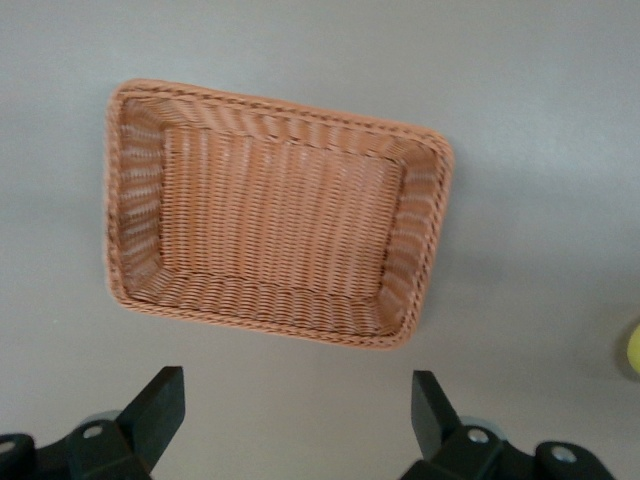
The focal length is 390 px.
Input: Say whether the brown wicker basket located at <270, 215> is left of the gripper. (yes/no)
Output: Yes
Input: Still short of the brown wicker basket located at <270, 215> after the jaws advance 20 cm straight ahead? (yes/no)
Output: Yes
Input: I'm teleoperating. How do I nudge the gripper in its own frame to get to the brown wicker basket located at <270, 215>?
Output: Left by 5.2 cm, up by 7.0 cm, forward by 30.1 cm
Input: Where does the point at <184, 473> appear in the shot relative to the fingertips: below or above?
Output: Below
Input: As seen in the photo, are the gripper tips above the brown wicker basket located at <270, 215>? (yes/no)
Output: No
